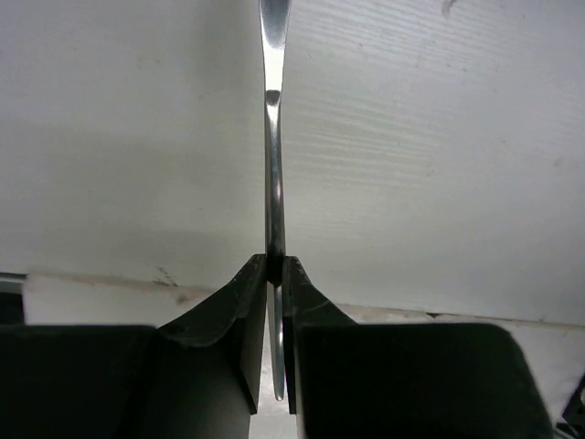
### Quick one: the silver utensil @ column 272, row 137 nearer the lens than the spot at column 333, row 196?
yep

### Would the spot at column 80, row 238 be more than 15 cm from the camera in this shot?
yep

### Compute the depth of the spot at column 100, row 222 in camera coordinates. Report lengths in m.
0.194 m

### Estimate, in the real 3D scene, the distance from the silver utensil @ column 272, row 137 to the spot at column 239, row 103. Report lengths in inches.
2.3 in

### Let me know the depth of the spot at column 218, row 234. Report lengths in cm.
20.6 cm

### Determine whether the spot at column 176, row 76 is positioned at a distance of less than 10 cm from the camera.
nope

